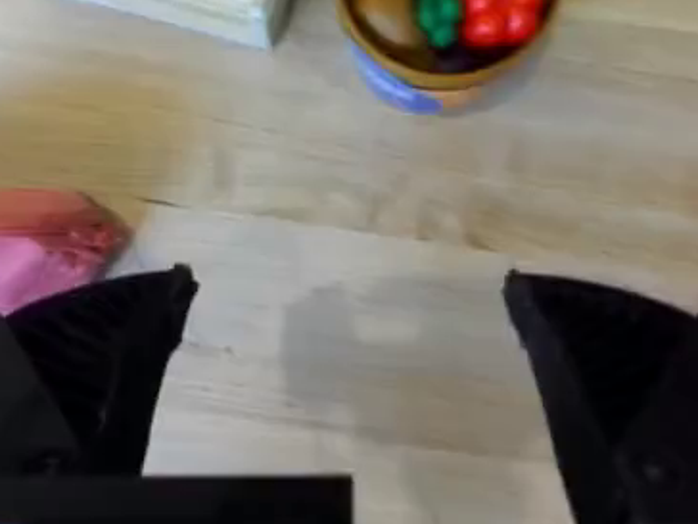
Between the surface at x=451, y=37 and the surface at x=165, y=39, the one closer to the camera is the surface at x=451, y=37.
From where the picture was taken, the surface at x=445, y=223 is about 49.1 centimetres away.
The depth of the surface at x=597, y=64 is 50.4 centimetres.
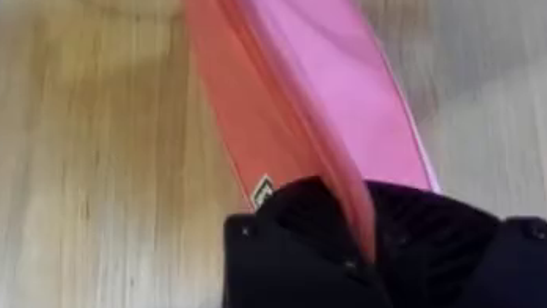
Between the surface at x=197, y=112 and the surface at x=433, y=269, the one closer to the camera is the surface at x=433, y=269.
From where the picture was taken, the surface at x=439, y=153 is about 30.9 centimetres away.
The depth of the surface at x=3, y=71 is 34.8 centimetres.
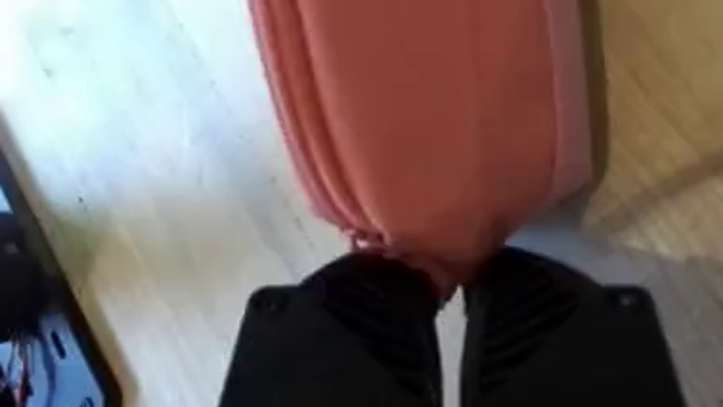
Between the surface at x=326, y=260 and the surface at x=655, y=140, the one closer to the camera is the surface at x=655, y=140.
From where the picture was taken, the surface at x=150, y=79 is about 33.7 centimetres away.
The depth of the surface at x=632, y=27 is 20.4 centimetres.
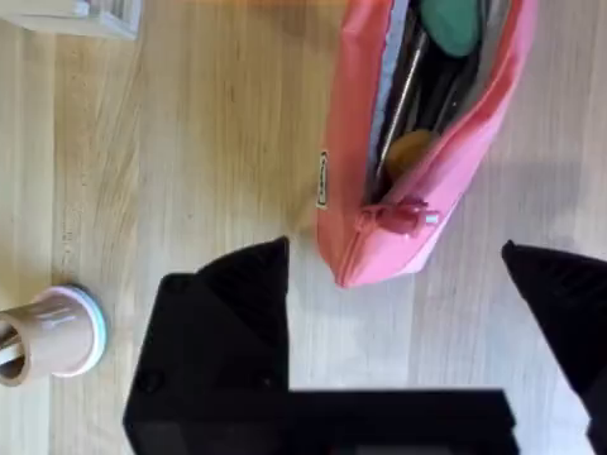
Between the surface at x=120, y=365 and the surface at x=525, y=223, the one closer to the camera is the surface at x=525, y=223.
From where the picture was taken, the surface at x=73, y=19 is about 34.2 centimetres away.
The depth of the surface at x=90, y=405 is 40.6 centimetres.
